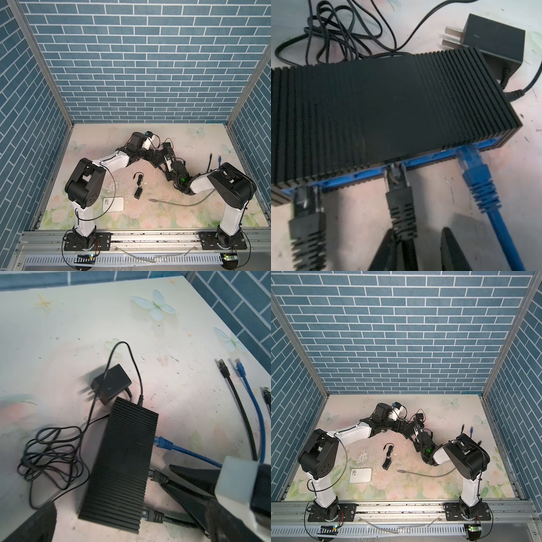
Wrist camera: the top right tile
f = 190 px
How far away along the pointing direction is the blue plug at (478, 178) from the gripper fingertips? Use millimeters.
Approx. 18 mm.

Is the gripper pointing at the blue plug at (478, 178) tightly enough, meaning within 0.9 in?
Nope.

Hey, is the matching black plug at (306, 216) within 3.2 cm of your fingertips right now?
Nope.

